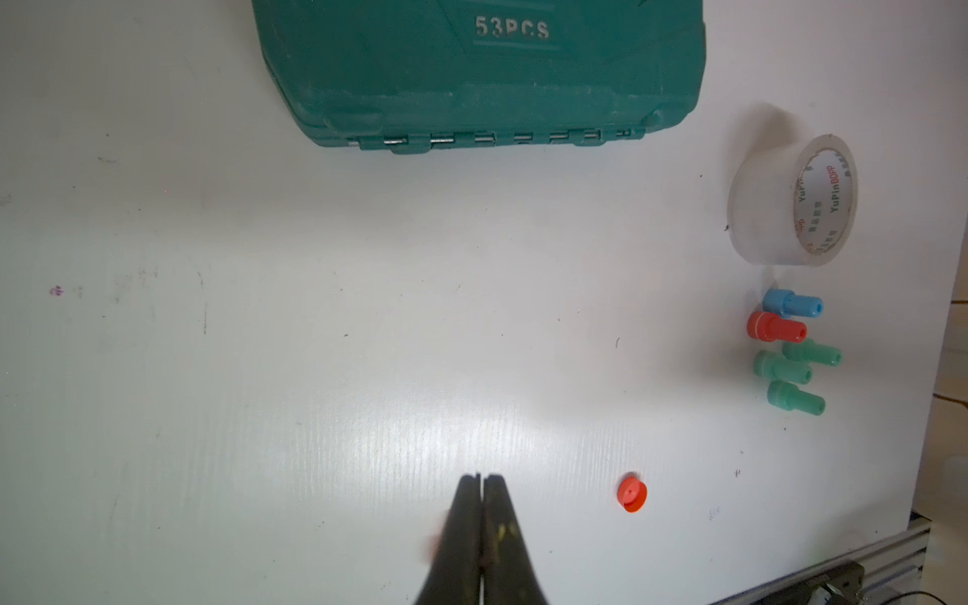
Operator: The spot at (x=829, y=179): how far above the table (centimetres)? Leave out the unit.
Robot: 3.3
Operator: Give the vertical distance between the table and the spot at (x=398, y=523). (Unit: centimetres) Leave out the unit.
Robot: 0.0
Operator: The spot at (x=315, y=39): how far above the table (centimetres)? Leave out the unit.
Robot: 5.4
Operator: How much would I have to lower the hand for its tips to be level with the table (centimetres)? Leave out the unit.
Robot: 13.2
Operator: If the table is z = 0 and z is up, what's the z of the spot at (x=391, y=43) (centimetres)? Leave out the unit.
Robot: 5.3
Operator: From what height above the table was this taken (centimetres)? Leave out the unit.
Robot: 21.5
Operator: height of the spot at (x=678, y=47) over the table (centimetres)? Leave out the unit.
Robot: 5.5
